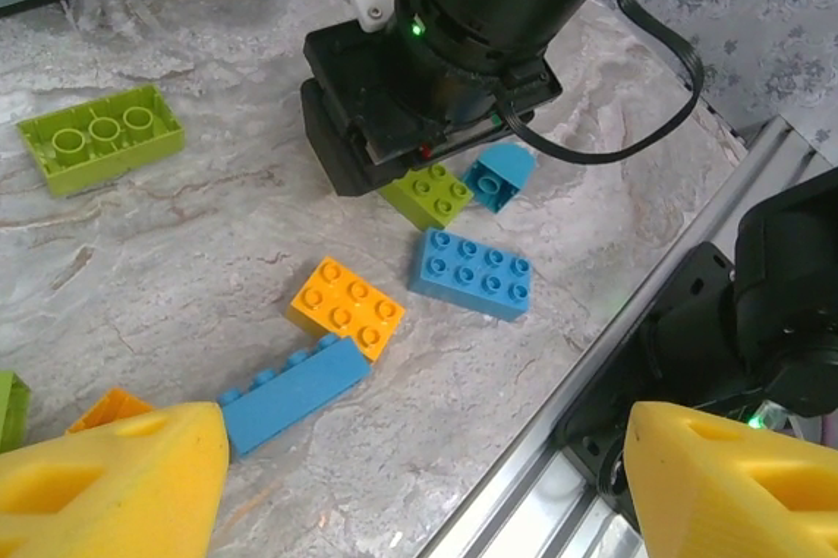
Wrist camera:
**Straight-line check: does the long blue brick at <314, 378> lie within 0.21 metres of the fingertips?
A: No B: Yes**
B

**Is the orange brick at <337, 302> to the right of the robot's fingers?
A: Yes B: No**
B

